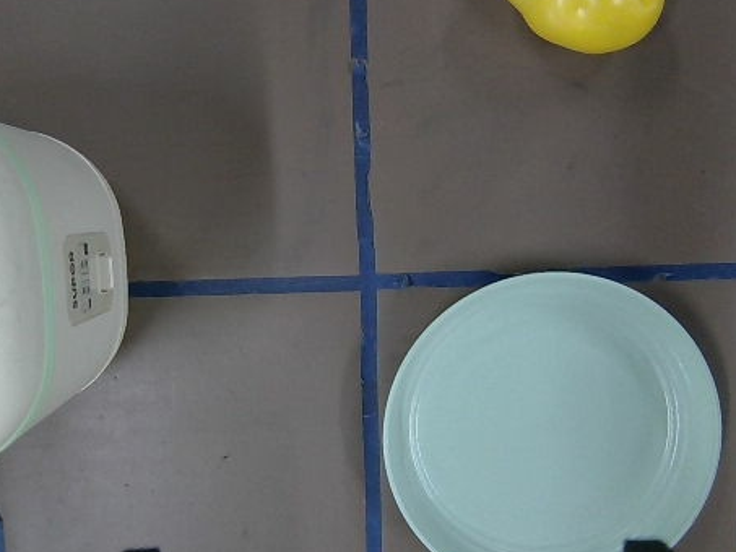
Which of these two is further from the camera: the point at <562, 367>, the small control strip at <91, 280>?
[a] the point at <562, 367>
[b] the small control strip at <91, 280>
a
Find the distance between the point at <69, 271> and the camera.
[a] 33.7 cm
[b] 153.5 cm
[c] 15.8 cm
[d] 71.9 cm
a
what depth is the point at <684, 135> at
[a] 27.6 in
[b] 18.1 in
b
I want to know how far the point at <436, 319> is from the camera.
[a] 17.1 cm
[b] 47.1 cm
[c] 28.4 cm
b
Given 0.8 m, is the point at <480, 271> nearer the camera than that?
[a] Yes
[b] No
a
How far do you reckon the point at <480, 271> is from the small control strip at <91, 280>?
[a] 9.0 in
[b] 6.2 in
a
